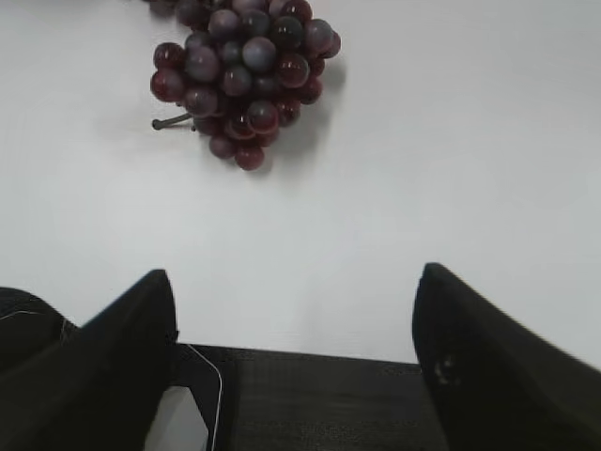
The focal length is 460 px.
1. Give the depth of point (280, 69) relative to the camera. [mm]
244 mm
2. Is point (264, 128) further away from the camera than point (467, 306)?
yes
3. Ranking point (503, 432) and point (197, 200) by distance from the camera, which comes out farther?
point (197, 200)
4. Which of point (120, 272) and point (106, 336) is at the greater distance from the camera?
point (120, 272)
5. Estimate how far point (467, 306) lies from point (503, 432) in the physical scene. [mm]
25 mm
